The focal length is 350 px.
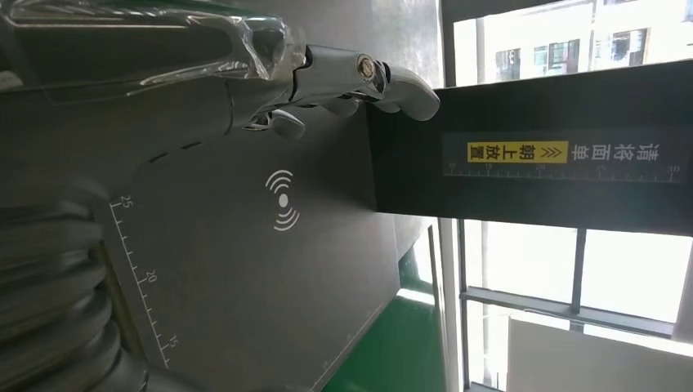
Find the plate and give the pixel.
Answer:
(245, 270)

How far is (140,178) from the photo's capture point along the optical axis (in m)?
0.181
